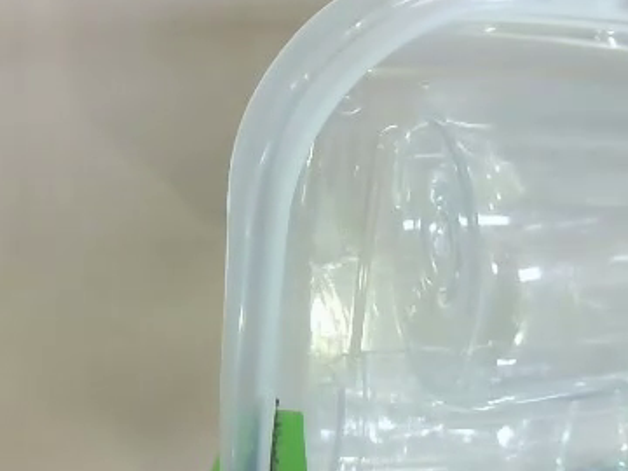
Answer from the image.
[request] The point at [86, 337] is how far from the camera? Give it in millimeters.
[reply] 313 mm
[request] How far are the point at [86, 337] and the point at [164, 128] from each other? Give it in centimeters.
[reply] 11.8 cm
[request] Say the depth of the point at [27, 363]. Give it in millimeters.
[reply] 312 mm
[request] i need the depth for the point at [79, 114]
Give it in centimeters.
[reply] 27.7 cm
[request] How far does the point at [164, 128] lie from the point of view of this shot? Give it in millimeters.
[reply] 286 mm
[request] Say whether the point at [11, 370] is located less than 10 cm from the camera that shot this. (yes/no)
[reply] No
